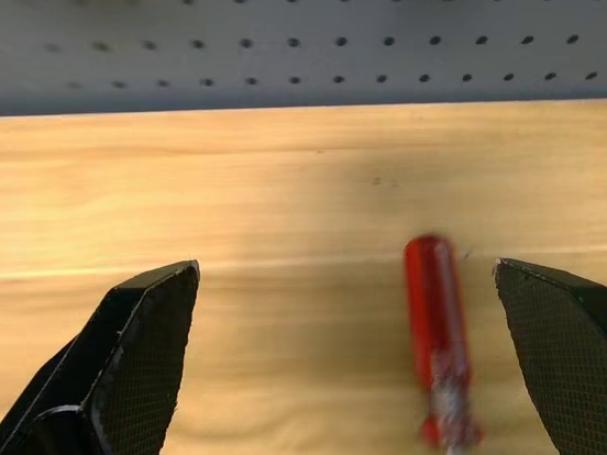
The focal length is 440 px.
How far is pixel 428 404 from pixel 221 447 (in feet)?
0.287

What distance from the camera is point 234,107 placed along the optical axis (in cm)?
29.2

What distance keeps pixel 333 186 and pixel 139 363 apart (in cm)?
17.7

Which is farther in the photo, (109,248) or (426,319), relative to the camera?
(109,248)

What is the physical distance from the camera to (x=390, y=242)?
218mm

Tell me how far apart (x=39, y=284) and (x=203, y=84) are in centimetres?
15.3

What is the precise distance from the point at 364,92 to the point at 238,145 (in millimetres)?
95

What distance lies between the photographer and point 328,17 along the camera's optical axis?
240 mm

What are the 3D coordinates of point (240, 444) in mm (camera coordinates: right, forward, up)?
(-26, 172, -88)

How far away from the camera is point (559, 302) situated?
3.02 inches

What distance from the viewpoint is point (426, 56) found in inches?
10.37

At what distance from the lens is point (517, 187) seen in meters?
0.233

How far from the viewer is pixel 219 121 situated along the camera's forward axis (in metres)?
0.257

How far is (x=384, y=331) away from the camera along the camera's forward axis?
195 millimetres

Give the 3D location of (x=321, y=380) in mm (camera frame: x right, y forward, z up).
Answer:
(8, 185, -66)

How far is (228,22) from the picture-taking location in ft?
0.795

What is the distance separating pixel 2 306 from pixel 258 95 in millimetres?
187

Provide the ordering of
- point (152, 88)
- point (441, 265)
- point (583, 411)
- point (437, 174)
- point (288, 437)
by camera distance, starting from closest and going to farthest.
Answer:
1. point (583, 411)
2. point (288, 437)
3. point (441, 265)
4. point (437, 174)
5. point (152, 88)

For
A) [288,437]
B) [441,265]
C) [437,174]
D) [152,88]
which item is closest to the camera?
[288,437]

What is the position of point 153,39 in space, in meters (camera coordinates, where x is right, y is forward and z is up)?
(-0.087, 0.252, 0.109)

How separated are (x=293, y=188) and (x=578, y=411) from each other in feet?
0.590

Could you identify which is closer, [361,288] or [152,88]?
[361,288]

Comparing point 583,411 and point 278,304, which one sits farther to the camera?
point 278,304
